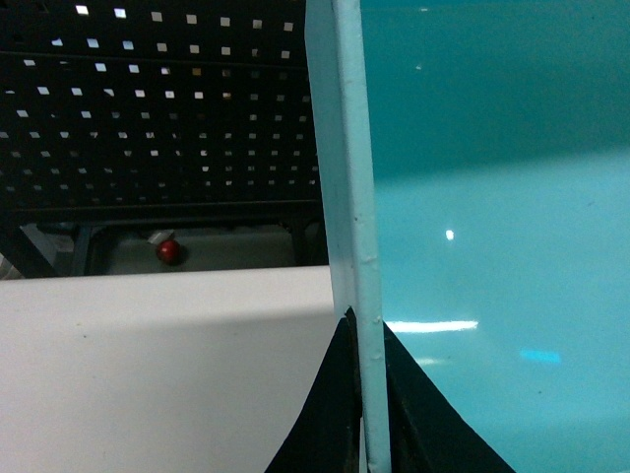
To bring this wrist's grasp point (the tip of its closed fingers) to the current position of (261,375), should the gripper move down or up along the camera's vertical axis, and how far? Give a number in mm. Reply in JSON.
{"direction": "down", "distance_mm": 100}

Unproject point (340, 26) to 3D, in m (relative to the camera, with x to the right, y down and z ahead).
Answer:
(0.002, -0.034, 0.061)

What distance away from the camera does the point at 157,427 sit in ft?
1.11

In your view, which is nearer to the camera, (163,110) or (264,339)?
(264,339)

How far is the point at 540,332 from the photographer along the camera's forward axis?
18.1cm

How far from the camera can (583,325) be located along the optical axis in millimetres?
184

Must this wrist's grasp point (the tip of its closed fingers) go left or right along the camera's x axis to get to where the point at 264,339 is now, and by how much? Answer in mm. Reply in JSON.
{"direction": "left", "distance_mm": 68}

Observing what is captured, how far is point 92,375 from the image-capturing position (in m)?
0.35

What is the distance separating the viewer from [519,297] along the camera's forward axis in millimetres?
180

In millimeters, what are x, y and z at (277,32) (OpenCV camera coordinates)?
(-56, -255, 473)

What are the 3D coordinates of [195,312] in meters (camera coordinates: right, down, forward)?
(-0.129, 0.067, 0.399)

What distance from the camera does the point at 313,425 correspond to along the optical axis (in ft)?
0.22

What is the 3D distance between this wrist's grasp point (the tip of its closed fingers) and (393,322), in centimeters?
7.2

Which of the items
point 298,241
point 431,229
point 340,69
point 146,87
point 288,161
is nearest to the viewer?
point 340,69

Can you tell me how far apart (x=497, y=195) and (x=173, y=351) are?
1.047 ft

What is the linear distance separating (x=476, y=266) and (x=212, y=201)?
61.3 centimetres

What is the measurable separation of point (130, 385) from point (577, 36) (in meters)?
0.40

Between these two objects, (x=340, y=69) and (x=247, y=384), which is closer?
(x=340, y=69)

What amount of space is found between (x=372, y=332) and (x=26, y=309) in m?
0.42

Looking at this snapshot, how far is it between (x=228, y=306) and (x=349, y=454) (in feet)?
1.18

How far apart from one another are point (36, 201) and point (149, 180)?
18.2 centimetres

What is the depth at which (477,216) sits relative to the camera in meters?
0.18

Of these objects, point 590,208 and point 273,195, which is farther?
point 273,195

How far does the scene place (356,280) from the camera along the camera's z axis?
7.2 cm

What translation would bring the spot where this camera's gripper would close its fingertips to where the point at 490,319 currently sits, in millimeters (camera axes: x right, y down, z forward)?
(65, 10, 77)

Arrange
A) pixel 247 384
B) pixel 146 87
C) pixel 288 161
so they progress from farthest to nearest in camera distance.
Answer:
1. pixel 288 161
2. pixel 146 87
3. pixel 247 384

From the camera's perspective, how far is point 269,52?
0.49 metres
